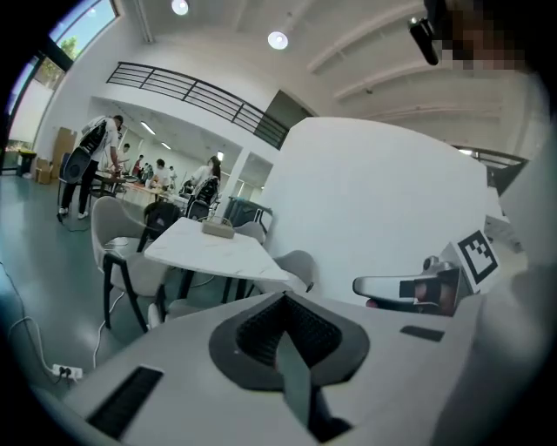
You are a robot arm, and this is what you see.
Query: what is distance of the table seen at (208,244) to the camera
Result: roughly 71.4 cm
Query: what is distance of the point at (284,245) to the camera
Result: roughly 202.4 cm
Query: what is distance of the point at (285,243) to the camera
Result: roughly 200.3 cm
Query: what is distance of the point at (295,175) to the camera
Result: roughly 241.0 cm
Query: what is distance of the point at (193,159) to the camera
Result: roughly 444.7 cm
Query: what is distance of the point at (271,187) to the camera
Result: roughly 315.0 cm
